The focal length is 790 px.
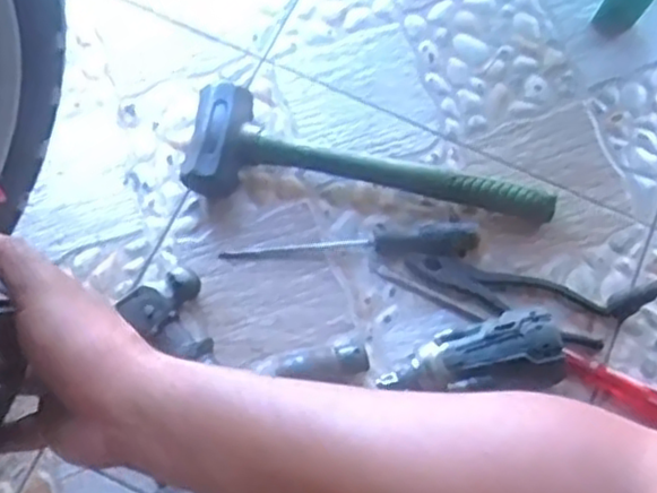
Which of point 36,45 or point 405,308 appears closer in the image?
point 36,45

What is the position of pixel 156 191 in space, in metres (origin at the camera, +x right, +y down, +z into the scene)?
(-0.157, -0.050, 0.725)

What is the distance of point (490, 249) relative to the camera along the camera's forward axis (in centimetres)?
71.7

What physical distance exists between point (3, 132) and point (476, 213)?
40.0 cm

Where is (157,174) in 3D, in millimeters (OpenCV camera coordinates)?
(-157, -66, 730)

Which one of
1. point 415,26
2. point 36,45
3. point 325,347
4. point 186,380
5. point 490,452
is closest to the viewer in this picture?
point 490,452

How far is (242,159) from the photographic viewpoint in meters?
0.716

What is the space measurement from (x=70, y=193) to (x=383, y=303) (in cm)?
30.1

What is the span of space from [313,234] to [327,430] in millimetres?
371

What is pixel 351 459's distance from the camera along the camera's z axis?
1.143 feet

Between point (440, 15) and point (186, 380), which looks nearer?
point (186, 380)

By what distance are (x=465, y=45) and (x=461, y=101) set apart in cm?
6.7

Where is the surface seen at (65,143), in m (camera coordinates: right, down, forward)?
(-0.243, -0.095, 0.735)

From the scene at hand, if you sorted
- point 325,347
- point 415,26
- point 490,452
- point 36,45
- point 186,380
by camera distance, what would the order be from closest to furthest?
point 490,452, point 186,380, point 36,45, point 325,347, point 415,26

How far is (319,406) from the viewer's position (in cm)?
36.3

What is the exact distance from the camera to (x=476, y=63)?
780mm

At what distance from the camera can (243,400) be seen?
0.362 meters

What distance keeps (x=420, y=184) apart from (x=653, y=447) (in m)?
0.413

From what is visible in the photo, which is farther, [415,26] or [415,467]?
[415,26]

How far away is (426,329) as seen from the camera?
2.261 feet

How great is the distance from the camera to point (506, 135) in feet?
2.504

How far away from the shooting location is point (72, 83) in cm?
75.3

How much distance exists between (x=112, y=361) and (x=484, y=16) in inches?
22.63
